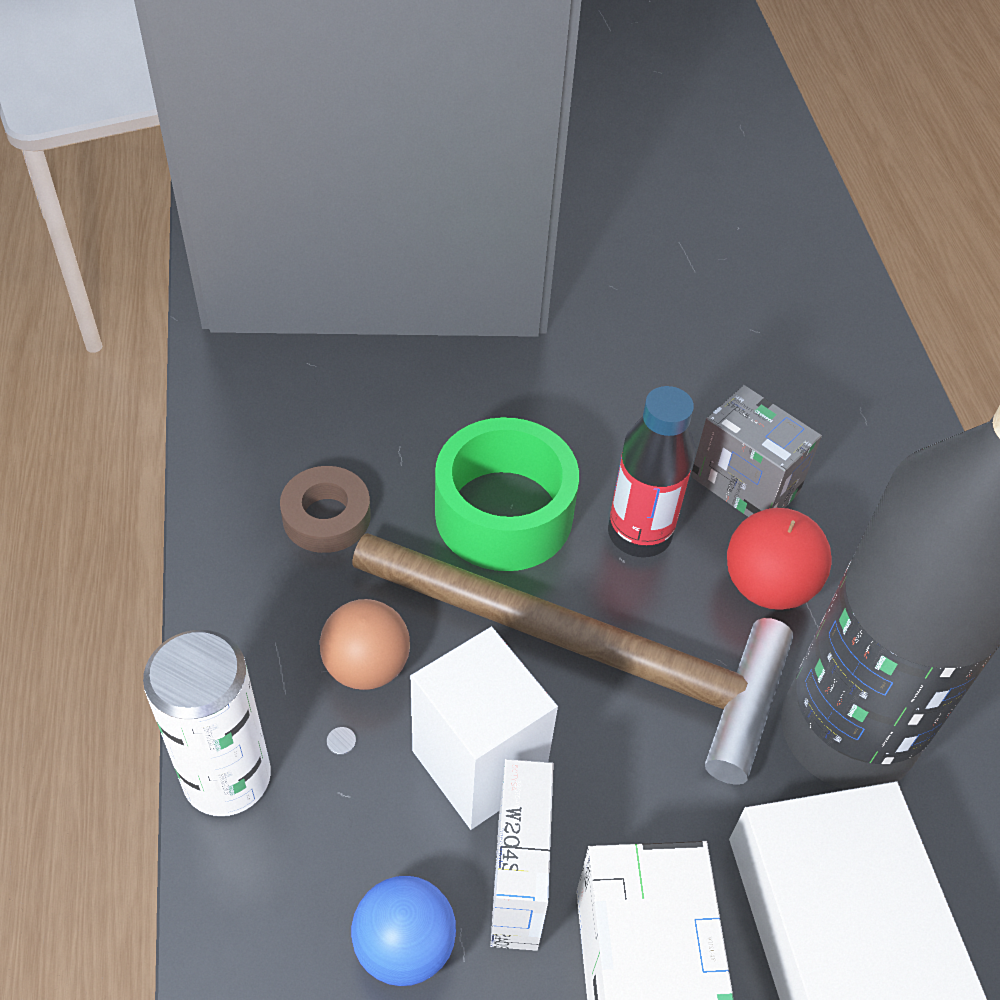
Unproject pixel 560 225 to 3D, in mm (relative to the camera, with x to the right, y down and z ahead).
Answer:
(53, -239, 1073)

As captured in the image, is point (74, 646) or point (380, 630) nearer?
point (380, 630)

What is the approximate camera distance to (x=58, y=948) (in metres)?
1.57

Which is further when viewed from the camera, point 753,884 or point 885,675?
point 753,884

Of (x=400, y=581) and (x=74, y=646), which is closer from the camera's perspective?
(x=400, y=581)

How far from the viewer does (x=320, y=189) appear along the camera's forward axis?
0.87m

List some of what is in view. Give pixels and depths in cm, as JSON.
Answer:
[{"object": "hammer", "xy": [611, 647], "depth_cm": 79.3}]

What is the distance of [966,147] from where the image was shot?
8.762ft

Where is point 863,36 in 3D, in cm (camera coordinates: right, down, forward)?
(85.7, -109.3, 291.2)

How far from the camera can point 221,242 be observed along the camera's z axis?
90.4cm

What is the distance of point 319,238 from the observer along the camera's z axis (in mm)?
904

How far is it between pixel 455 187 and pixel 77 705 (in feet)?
3.92

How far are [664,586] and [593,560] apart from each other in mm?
52

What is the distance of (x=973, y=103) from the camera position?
9.087ft

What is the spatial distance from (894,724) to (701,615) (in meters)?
0.17

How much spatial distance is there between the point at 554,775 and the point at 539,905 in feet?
0.43

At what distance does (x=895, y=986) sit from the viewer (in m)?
0.65

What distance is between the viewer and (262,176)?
85.8 centimetres
